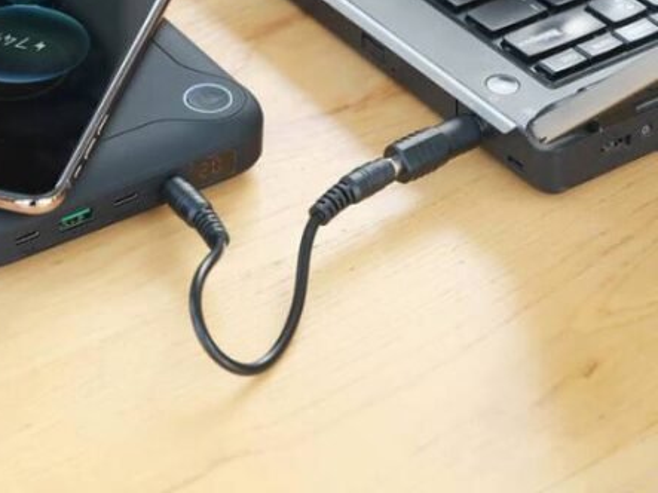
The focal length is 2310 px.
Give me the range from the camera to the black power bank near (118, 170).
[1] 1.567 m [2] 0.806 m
2
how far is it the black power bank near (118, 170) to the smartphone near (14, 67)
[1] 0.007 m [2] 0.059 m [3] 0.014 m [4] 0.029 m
2
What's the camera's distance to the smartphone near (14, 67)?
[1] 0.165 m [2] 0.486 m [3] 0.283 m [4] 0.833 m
4
